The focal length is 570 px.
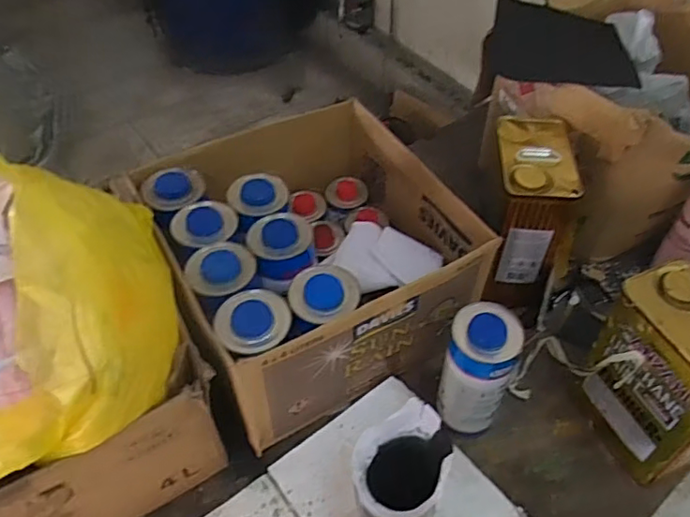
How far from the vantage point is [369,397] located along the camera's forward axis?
788 millimetres

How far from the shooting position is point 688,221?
2.732 ft

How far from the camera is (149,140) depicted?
7.411 ft

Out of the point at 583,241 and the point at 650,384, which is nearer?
the point at 650,384

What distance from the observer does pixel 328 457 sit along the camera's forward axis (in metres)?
0.742

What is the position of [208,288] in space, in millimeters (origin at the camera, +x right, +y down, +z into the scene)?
(-161, 36, 691)

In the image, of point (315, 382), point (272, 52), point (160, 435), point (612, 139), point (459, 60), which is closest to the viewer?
point (160, 435)

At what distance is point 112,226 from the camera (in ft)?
2.048

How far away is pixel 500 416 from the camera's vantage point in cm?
78.0

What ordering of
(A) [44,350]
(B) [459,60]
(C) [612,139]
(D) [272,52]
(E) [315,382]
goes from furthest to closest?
1. (D) [272,52]
2. (B) [459,60]
3. (C) [612,139]
4. (E) [315,382]
5. (A) [44,350]

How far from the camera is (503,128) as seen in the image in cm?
80.1

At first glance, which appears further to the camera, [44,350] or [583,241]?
[583,241]

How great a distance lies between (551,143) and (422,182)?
19.1 cm

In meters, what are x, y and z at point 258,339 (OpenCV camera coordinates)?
(-0.095, 0.090, 0.643)

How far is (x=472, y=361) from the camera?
642 mm

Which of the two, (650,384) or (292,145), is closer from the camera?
(650,384)

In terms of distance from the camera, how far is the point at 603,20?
98.3cm

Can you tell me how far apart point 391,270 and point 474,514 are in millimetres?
329

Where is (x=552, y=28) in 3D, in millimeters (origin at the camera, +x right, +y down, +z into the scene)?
(357, -396, 959)

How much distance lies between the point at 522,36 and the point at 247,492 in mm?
816

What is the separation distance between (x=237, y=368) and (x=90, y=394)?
0.150m

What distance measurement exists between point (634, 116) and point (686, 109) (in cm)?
21.3
